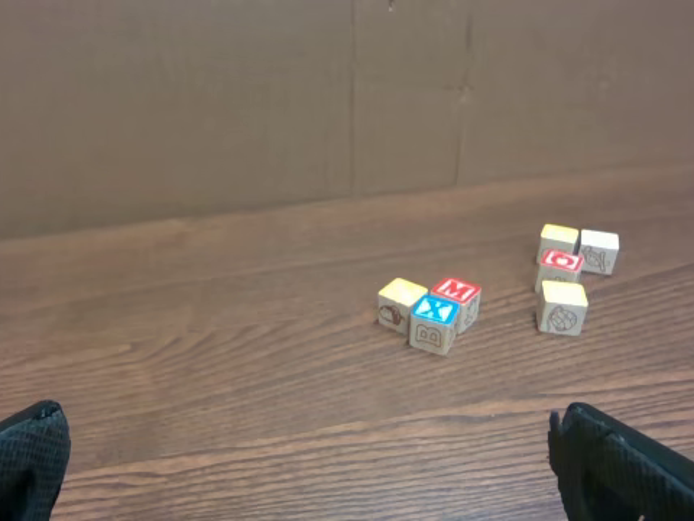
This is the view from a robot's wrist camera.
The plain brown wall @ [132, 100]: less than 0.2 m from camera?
No.
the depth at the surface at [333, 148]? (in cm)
Looks like 60.9 cm.
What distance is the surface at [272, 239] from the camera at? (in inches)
The depth is 21.1 in.
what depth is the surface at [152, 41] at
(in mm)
Roughly 508 mm.
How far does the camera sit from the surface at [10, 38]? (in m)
Its depth is about 0.478 m.
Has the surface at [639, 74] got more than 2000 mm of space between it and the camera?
No.
